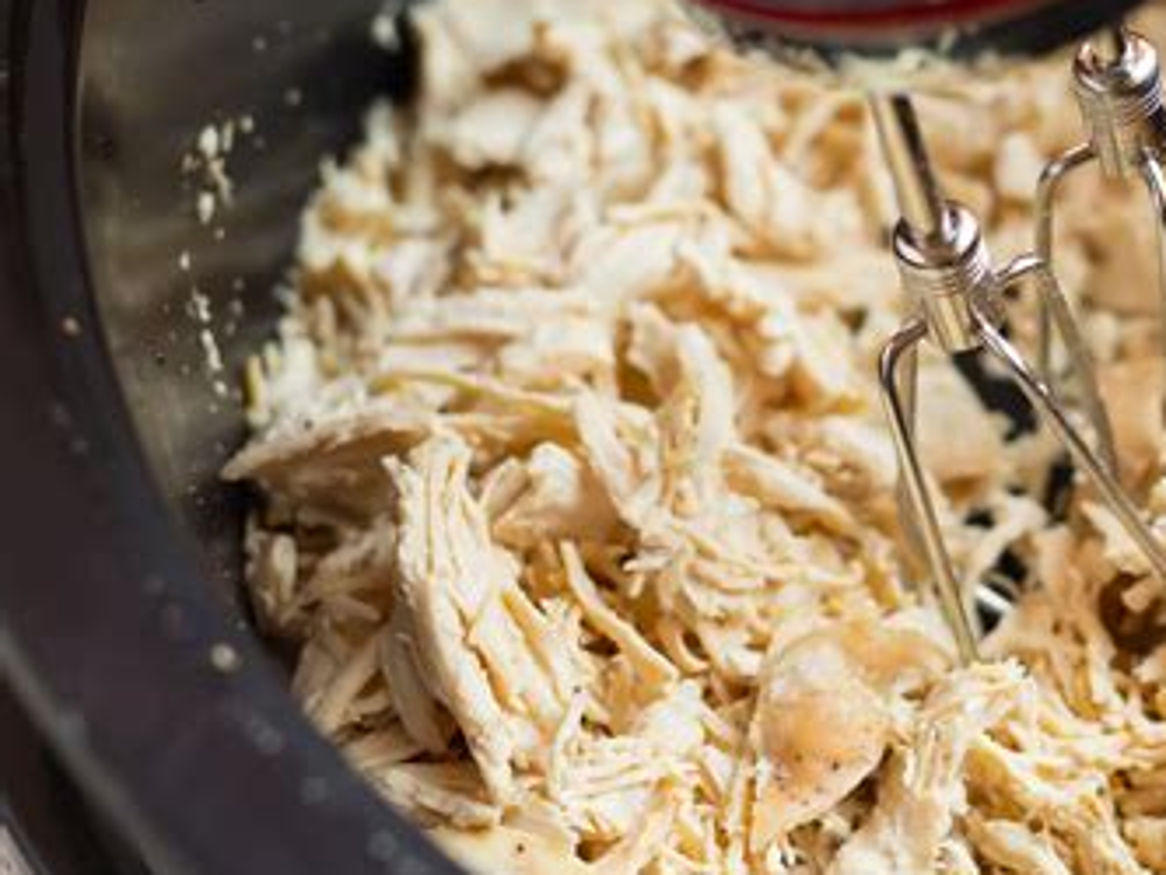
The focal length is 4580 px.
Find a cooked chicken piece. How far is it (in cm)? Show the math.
Position in the image: (831, 719)
Edges: (751, 838), (898, 624)
Size in pixels = √((898 - 751)² + (838 - 624)²) = 260 px
True size ≈ 4.2 cm
Depth = focal length · true size / size in pixels = 4580 · 4.2 / 260 = 74.0 cm
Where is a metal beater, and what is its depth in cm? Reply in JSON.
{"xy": [978, 330], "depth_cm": 71.0}
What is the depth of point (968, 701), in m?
0.74
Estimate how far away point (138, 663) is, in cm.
63.2
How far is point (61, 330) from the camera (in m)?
0.67
